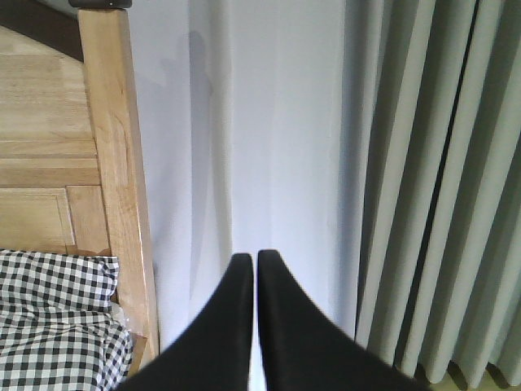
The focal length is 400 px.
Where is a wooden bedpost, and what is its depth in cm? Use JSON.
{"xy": [103, 28], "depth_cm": 61.7}
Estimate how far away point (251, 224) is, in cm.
83.4
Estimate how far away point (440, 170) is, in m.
0.933
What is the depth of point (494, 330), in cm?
109.7
